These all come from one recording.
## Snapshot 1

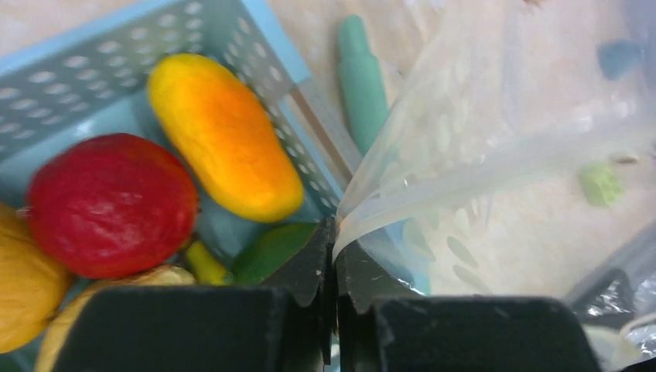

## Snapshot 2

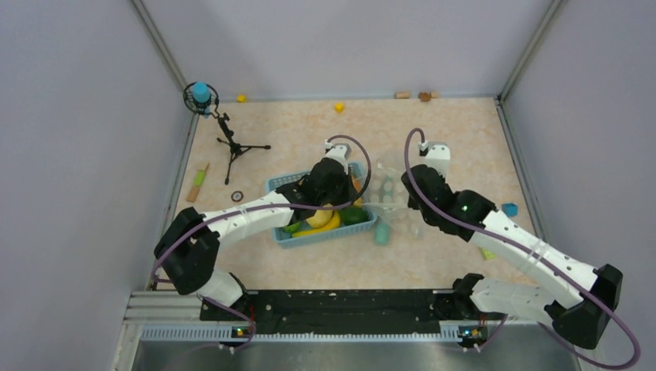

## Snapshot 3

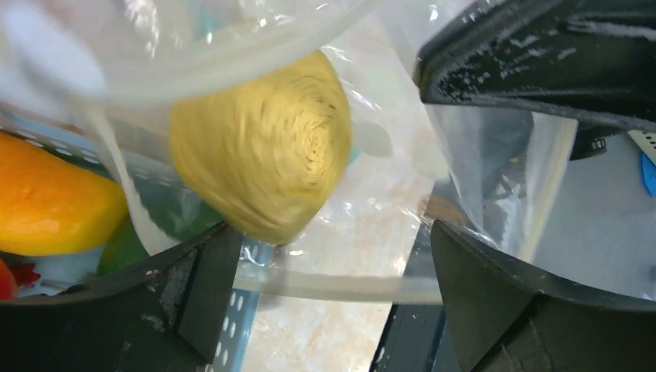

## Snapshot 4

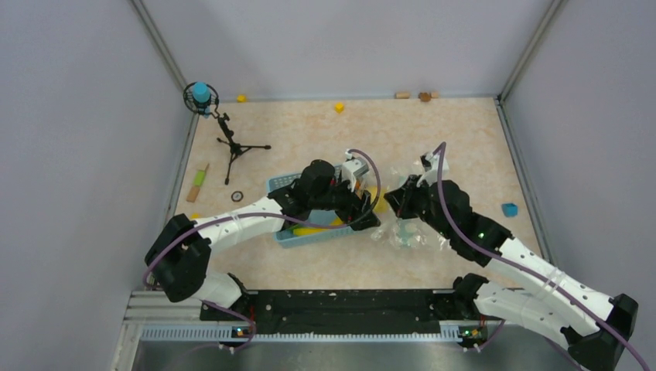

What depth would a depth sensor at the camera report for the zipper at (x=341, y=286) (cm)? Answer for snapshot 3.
roughly 30.4 cm

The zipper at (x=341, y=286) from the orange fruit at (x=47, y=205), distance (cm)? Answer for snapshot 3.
roughly 21.9 cm

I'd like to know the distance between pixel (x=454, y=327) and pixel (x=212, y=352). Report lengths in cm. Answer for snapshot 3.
roughly 8.6 cm

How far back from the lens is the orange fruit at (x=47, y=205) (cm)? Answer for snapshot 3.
roughly 17.2 cm

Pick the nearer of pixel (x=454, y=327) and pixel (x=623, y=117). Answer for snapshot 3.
pixel (x=623, y=117)

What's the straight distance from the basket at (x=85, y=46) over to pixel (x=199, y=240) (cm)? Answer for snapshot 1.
roughly 13.1 cm

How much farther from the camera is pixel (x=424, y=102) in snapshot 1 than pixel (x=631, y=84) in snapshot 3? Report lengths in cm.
22.2 cm

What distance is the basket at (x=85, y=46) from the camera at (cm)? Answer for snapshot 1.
roughly 14.4 cm

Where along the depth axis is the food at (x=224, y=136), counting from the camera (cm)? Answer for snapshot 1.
roughly 18.7 cm

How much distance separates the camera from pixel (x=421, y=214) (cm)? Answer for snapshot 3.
roughly 36.1 cm

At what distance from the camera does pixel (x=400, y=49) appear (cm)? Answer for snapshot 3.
roughly 38.4 cm

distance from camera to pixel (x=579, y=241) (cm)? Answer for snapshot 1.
roughly 40.3 cm

